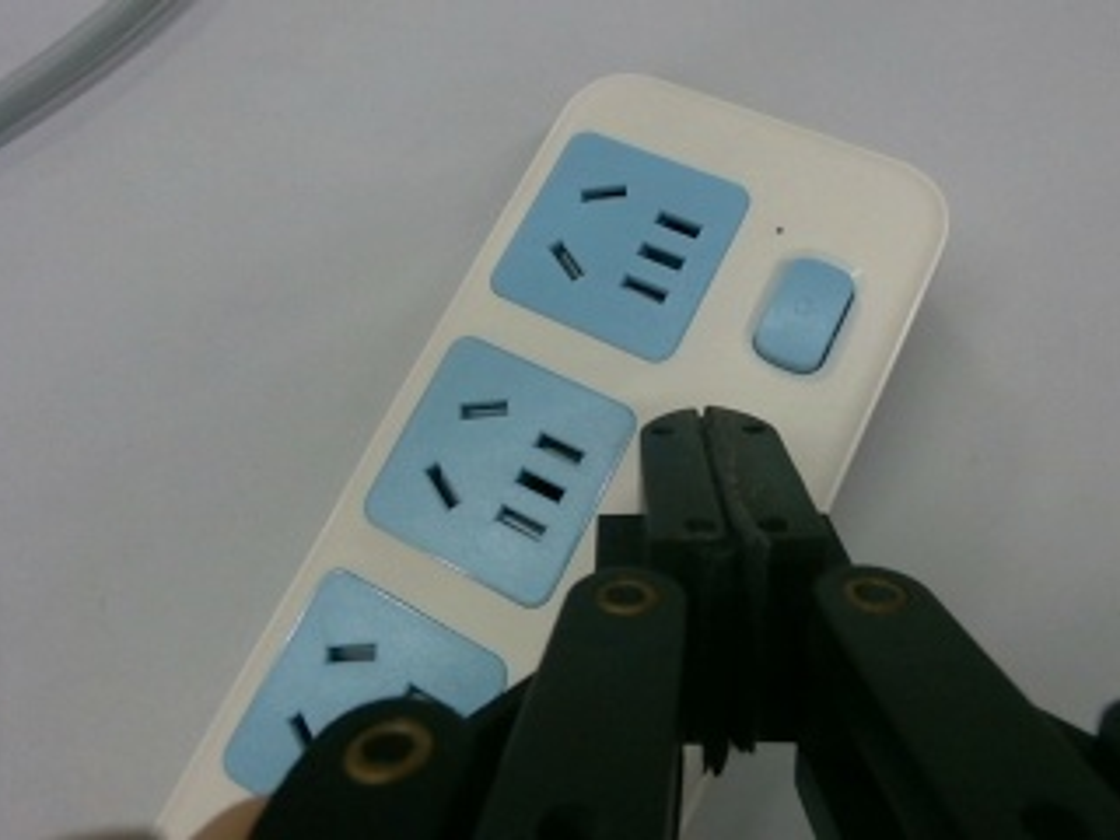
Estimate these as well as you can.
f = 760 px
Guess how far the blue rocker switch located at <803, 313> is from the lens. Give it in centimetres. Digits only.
11.8
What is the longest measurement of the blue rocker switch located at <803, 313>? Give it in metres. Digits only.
0.018
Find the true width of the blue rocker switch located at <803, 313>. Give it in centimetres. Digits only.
1.2
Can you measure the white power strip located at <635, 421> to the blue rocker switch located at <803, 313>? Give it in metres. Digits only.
0.031
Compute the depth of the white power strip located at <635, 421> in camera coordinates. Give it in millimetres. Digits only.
118
